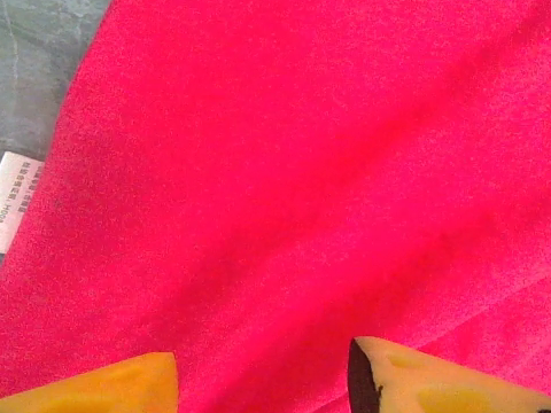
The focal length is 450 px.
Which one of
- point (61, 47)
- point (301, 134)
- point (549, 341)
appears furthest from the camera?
point (549, 341)

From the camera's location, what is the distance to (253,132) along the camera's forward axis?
0.139 meters

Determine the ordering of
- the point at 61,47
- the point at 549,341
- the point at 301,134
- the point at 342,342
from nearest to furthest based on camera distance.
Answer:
the point at 61,47 < the point at 301,134 < the point at 342,342 < the point at 549,341

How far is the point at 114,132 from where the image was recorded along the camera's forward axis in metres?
0.126

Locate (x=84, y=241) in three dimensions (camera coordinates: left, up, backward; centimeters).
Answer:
(5.7, -1.0, -13.2)

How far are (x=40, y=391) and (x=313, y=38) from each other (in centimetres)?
11.7

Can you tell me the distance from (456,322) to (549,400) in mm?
110

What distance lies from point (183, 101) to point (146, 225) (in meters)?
0.039

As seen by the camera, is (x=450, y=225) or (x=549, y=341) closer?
(x=450, y=225)

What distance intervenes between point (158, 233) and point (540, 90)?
0.144m

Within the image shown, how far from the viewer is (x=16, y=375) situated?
0.135m

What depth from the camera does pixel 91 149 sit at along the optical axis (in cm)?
12.6

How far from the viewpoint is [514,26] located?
0.158 meters

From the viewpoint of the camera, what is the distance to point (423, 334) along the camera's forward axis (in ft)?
0.555

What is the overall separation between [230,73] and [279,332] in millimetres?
89

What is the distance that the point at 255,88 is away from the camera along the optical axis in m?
0.136

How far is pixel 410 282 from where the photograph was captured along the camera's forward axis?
17.0 centimetres

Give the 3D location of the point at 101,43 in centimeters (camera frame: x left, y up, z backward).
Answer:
(4.8, 4.5, -12.0)

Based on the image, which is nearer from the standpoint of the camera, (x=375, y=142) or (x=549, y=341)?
(x=375, y=142)

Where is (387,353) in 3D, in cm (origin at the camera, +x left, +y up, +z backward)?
(-2.1, -2.7, -8.5)

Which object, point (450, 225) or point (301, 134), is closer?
point (301, 134)

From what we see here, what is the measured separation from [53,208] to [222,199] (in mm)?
49

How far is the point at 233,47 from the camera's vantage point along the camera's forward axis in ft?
0.431
